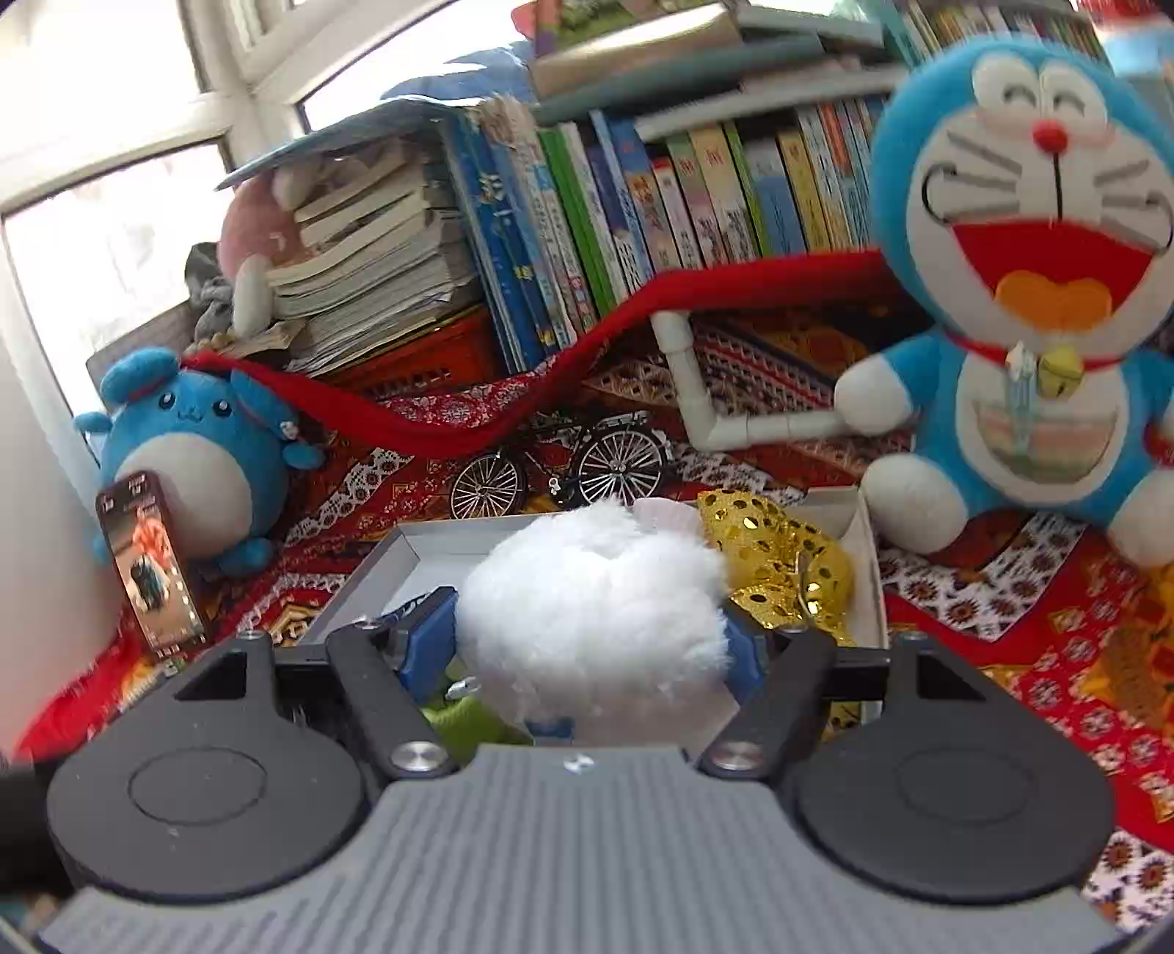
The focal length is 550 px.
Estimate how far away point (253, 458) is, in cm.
44.0
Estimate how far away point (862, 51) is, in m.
0.255
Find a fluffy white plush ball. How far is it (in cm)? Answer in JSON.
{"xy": [595, 624], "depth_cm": 11.2}
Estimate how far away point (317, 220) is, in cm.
42.8
